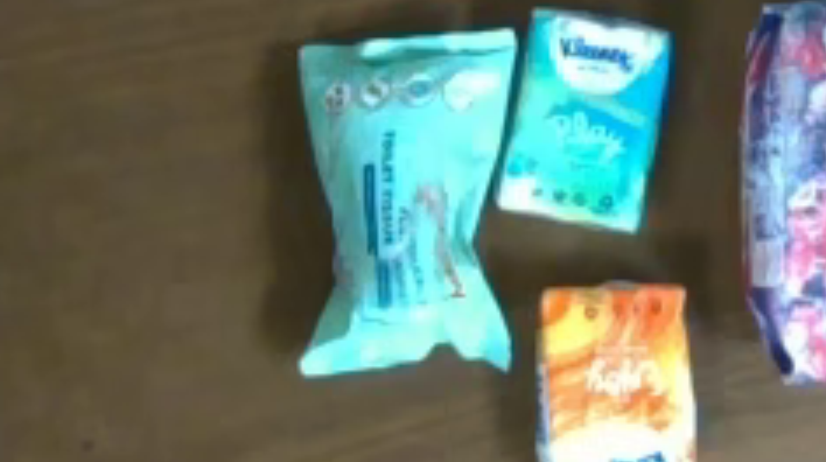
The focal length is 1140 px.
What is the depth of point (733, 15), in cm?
44.8
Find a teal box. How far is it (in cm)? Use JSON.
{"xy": [600, 61], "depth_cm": 41.3}
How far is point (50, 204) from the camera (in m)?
0.42
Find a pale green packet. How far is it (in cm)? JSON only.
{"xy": [404, 96], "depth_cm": 39.6}
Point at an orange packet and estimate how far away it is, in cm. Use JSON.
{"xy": [614, 334], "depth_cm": 40.6}
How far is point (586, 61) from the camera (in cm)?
41.2
